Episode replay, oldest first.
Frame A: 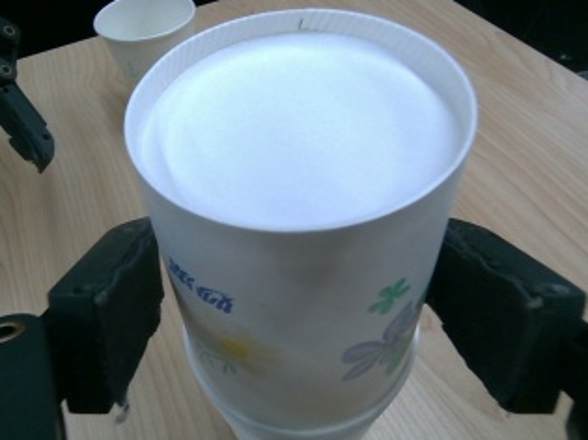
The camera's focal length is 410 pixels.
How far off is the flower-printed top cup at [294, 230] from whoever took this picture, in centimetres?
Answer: 5.3 cm
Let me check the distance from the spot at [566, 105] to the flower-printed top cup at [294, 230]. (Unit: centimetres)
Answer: 36.9 cm
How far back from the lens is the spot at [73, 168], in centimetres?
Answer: 30.4 cm
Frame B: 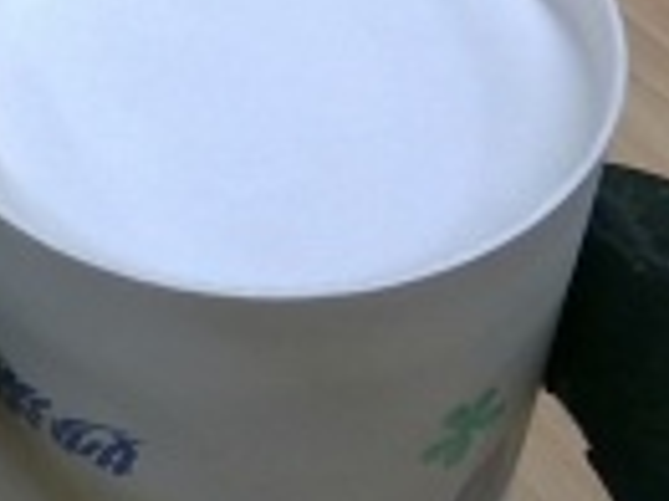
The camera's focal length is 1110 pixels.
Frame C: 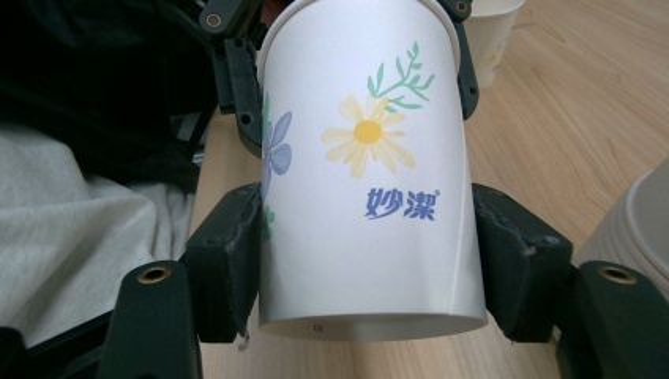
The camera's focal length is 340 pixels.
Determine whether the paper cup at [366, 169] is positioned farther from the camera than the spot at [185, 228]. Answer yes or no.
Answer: no
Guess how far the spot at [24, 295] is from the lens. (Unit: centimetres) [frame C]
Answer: 19.2 cm
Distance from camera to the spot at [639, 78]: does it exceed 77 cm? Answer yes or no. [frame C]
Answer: no
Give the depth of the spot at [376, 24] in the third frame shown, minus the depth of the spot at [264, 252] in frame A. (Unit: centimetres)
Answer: 2.7 cm
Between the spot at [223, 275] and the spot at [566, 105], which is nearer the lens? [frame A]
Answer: the spot at [223, 275]
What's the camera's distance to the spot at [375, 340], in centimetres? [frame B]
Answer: 7.3 cm
